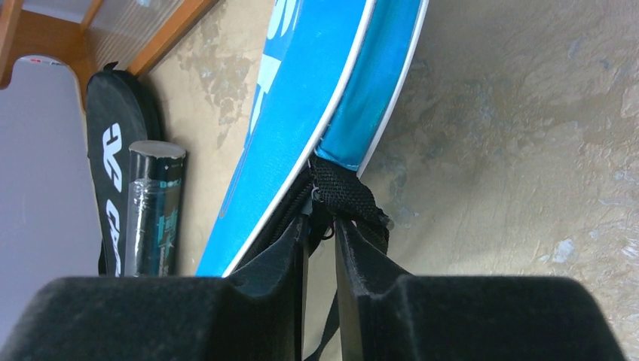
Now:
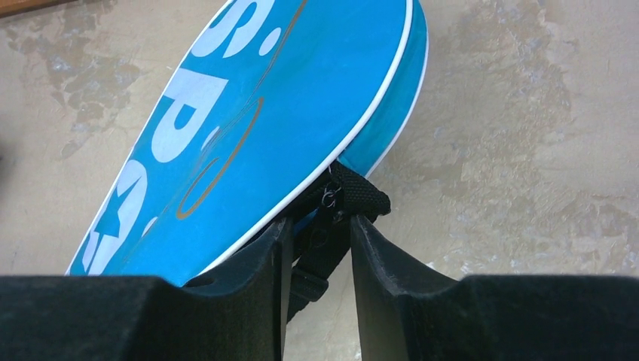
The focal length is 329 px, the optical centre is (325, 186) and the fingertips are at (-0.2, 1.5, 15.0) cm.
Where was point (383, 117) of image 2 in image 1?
[362, 90]
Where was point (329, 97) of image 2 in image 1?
[318, 67]
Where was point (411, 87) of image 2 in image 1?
[402, 39]
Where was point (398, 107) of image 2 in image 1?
[383, 71]
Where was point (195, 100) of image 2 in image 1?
[266, 85]
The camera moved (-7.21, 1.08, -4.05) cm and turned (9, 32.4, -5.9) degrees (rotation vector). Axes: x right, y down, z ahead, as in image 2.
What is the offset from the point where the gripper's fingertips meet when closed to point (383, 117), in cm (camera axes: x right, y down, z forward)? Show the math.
Same point in image 1: (362, 90)
Lens distortion: small
Corrected for the turn = (362, 90) rotated by (-9, -32.4, 5.9) degrees = (175, 133)
Parallax in x = 175 - 383 = -208 px
Pixels from centre = 175 - 325 = -150 px
Depth = (focal length * move right - pixels from centre * move ahead) / parallax = (329 * (-7.21) - (-150) * (-4.05)) / (-208) = (-2372.09 - 607.5) / (-208) = -2979.59 / (-208) = 14.3 cm
Right of the camera = (x - centre x) * depth / focal length = (383 - 325) * 14.3 / 329 = 2.5 cm
Down from the camera = (y - centre y) * depth / focal length = (117 - 186) * 14.3 / 329 = -3.0 cm
Offset = (right, down, depth) - fingertips = (2.5, -3.0, 14.3) - (-0.2, 1.5, 15.0) = (2.7, -4.5, -0.7) cm
Between the fingers? no
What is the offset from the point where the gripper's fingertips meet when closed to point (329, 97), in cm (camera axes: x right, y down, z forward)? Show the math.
Same point in image 1: (318, 67)
Lens distortion: small
Corrected for the turn = (318, 67) rotated by (-9, -32.4, 5.9) degrees = (125, 97)
Parallax in x = 125 - 329 = -204 px
Pixels from centre = 125 - 325 = -200 px
Depth = (focal length * move right - pixels from centre * move ahead) / parallax = (329 * (-7.21) - (-200) * (-4.05)) / (-204) = (-2372.09 - 810) / (-204) = -3182.09 / (-204) = 15.6 cm
Right of the camera = (x - centre x) * depth / focal length = (329 - 325) * 15.6 / 329 = 0.2 cm
Down from the camera = (y - centre y) * depth / focal length = (97 - 186) * 15.6 / 329 = -4.2 cm
Offset = (right, down, depth) - fingertips = (0.2, -4.2, 15.6) - (-0.2, 1.5, 15.0) = (0.4, -5.7, 0.6) cm
Between the fingers? no
